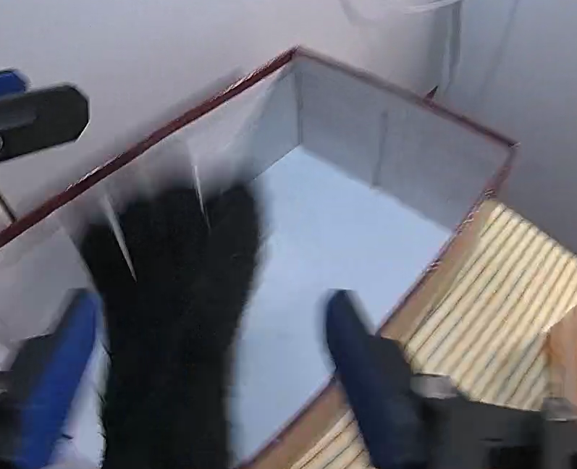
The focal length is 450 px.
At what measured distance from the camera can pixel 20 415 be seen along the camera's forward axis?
0.066 m

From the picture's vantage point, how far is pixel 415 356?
280 mm

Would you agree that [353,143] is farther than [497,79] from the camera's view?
No

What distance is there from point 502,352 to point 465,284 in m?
0.060

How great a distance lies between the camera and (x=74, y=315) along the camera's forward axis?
0.326ft

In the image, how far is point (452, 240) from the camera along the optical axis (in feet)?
0.685

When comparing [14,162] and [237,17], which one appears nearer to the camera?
[14,162]

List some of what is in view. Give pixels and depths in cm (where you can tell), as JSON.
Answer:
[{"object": "striped yellow woven mat", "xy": [483, 280], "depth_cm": 31.3}, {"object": "black fuzzy knitted glove", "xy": [175, 344]}]

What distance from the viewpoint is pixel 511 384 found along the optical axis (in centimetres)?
26.2

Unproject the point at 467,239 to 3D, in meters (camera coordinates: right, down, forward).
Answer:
(0.107, 0.005, 0.254)

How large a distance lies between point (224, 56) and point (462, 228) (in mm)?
228

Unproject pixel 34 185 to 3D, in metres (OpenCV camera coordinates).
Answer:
(-0.171, -0.030, 0.266)

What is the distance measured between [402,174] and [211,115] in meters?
0.152

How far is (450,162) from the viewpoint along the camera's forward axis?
0.296m

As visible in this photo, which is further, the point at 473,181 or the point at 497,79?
the point at 497,79

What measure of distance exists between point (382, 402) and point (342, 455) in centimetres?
19.1

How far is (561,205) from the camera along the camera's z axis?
630 millimetres

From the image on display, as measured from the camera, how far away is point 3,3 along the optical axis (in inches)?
7.22
